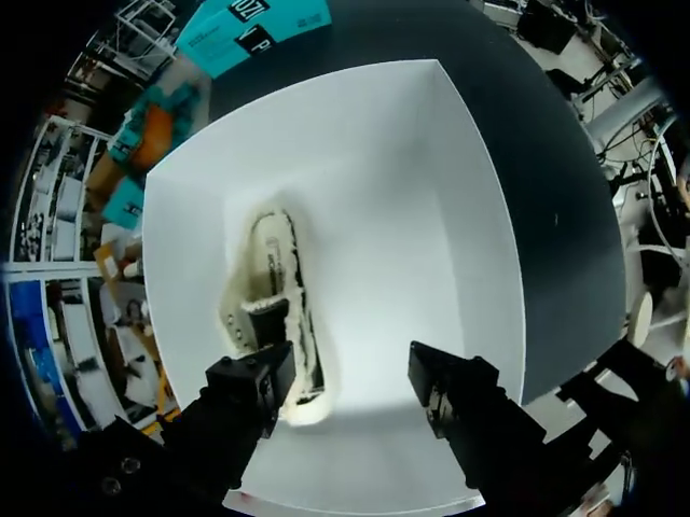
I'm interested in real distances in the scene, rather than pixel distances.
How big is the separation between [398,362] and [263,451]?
8.62 inches

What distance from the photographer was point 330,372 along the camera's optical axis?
0.26 meters

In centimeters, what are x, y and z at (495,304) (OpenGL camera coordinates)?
(11.0, -3.0, -14.8)

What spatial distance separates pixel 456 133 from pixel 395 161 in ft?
0.38

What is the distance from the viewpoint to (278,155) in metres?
0.22

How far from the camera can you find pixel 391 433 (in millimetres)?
238

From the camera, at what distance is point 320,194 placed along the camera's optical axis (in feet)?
0.87

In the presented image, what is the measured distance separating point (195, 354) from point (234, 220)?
18.4 centimetres

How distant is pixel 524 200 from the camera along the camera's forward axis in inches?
8.96

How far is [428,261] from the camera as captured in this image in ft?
0.81

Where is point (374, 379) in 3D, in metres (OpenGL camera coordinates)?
(0.028, -0.141, -0.254)

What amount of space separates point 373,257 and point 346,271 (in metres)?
0.03

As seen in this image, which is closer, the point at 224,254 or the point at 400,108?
the point at 400,108

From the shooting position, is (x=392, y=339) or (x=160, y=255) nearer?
(x=160, y=255)

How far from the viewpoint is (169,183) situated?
0.18 metres

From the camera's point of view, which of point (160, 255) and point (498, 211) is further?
point (160, 255)

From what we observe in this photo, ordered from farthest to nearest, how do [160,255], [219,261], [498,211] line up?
[219,261] > [160,255] > [498,211]

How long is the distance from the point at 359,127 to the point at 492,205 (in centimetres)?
15.1

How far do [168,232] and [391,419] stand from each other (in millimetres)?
351

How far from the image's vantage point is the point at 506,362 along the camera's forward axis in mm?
128

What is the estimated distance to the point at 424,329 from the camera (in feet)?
0.81

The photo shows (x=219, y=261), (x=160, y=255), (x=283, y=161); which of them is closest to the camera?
(x=160, y=255)

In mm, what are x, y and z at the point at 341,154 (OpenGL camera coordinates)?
(-13, 132, -250)
